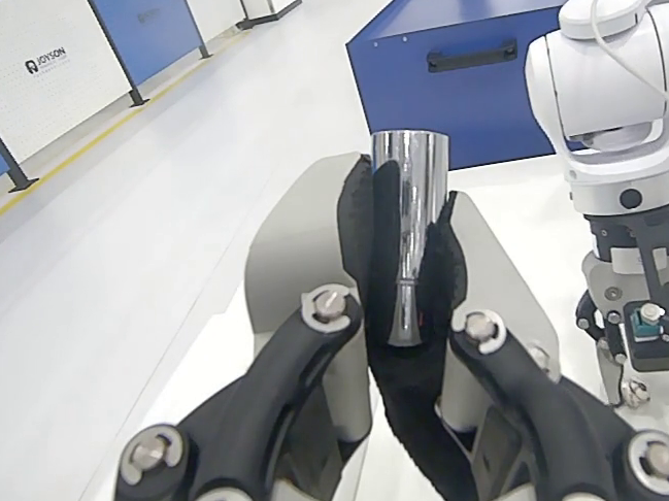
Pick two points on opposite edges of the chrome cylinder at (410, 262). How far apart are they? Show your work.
True size ≈ 4.8 cm
Endpoints: (410, 130), (410, 345)
Apparent size = 345 - 130 = 215 px
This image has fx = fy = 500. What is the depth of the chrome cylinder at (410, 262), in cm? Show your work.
Depth = focal length * true size / apparent size = 500 * 4.8 / 215 = 11.2 cm
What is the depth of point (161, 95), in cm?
442.1
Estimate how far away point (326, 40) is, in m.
4.72
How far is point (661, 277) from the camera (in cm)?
31.3
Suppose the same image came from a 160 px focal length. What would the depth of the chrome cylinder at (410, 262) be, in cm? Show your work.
Depth = focal length * true size / apparent size = 160 * 4.8 / 215 = 3.6 cm
